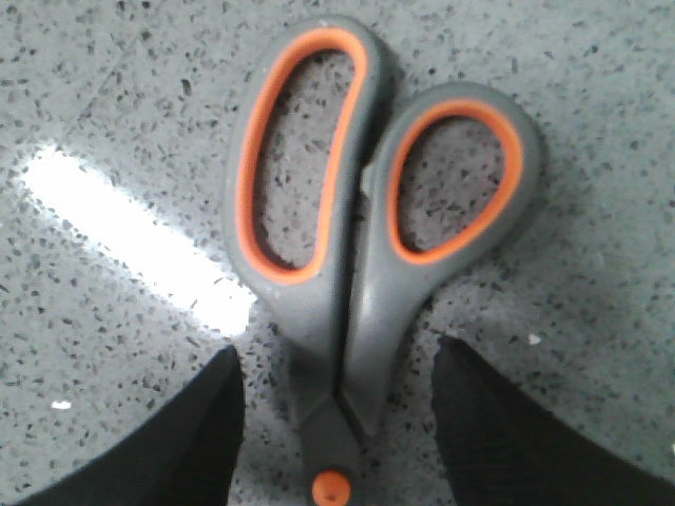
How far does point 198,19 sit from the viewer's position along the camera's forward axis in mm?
141

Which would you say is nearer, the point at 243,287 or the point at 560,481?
the point at 560,481

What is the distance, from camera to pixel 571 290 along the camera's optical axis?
14.0 cm

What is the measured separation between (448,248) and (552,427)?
58 mm

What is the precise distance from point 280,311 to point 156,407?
4.6cm

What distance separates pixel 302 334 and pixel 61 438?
0.074 meters

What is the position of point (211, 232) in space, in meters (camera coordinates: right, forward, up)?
(-0.036, 0.141, 0.003)

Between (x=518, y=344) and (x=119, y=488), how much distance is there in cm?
10.6

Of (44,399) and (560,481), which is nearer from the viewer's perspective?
(560,481)

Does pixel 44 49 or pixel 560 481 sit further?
pixel 44 49

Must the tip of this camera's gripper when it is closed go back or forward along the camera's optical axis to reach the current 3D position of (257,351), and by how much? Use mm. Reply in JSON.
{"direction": "forward", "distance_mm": 24}

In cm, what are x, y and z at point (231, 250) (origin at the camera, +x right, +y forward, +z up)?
(-2.8, 13.1, -0.2)

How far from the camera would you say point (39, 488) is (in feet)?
0.470

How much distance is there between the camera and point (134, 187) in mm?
141

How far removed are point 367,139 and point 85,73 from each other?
7.9 cm

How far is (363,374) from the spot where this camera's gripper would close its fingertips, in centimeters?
1.5

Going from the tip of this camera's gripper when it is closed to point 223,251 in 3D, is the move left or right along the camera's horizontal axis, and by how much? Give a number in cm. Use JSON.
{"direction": "left", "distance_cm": 3.3}

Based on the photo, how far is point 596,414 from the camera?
140 mm

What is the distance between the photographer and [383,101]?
136mm

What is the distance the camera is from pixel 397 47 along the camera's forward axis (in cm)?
14.0

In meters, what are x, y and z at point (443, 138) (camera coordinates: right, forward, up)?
(0.027, 0.139, 0.028)

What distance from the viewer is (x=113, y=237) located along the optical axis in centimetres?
14.2

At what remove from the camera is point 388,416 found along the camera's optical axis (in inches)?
5.55

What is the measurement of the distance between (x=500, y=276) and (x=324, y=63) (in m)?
0.075

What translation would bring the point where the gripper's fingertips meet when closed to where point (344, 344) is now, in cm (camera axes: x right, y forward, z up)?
(0.0, 1.7, 0.5)
